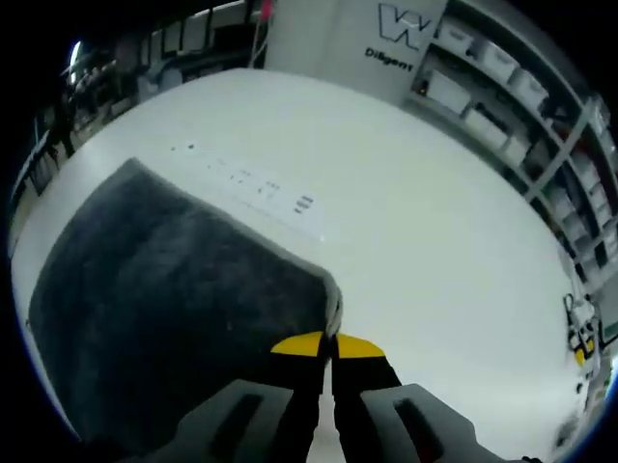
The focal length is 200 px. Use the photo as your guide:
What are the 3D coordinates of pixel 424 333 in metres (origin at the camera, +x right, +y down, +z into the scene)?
(0.093, 0.083, 0.155)

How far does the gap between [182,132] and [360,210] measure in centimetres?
31.7

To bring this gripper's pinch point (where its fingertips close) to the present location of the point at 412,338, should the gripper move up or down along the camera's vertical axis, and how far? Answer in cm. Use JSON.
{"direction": "down", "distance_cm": 2.9}

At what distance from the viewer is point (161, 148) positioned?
0.222 meters

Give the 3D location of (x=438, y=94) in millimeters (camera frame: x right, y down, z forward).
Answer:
(1028, -1296, 1221)

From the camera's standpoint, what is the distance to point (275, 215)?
7.55 inches

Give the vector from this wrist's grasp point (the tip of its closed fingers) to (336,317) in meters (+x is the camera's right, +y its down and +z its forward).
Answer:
(-0.001, -0.005, 0.000)

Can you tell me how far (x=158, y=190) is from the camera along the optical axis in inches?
6.64

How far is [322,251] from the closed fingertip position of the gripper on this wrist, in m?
0.071

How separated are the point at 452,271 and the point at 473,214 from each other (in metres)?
0.160

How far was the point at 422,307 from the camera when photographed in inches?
6.67

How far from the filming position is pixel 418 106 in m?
1.595

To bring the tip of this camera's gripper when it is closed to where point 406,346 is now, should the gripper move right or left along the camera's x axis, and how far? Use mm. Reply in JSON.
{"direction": "right", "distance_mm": 60}

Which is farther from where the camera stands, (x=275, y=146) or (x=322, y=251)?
(x=275, y=146)

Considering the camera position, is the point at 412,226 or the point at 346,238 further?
the point at 412,226

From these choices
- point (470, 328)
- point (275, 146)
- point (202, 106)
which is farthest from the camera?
point (202, 106)

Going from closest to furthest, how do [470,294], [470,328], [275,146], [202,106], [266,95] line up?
[470,328] → [470,294] → [275,146] → [202,106] → [266,95]

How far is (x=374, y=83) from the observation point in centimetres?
163.9

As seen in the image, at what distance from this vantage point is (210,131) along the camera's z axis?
0.259m

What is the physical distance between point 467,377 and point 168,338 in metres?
0.269

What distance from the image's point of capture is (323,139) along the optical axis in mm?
292

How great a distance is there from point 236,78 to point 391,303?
2.486ft

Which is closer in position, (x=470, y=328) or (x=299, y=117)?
(x=470, y=328)

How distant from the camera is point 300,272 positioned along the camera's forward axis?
0.508 ft

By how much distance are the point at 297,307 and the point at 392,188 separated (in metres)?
0.202

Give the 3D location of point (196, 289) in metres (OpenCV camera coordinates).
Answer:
(-0.091, 0.035, 0.126)

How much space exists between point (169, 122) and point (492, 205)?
0.703 meters
